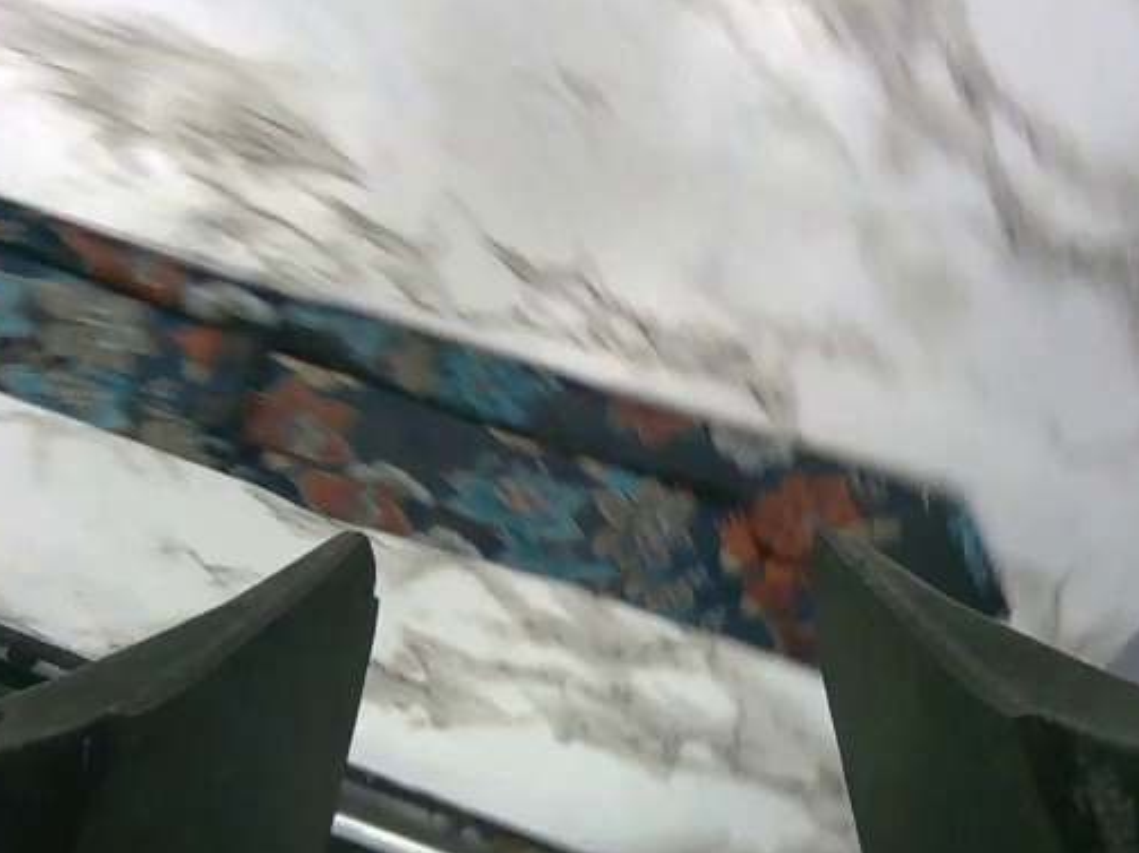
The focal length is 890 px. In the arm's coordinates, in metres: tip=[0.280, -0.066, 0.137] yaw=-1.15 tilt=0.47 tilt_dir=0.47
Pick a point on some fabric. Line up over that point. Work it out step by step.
Fabric: pixel (397, 428)
Going straight down, the gripper lands at: (616, 330)
Error right in the image: about -0.066 m
Error up in the image: about -0.027 m
Image right, in the arm's axes = (cos(yaw), sin(yaw)) = (cos(-1.15), sin(-1.15)) = (0.408, -0.913)
Image up, in the arm's axes = (-sin(yaw), cos(yaw)) = (0.913, 0.408)
Move = error right * image right + error up * image up = -0.066 * (0.408, -0.913) + (-0.027) * (0.913, 0.408) = (-0.052, 0.049) m
New position = tip + move = (0.280, -0.066) + (-0.052, 0.049) = (0.228, -0.017) m
Length of the move = sqrt((-0.052)^2 + 0.049^2) = 0.071 m
Lined up to begin with (within 0.02 m)? 0.071 >= 0.02, so no
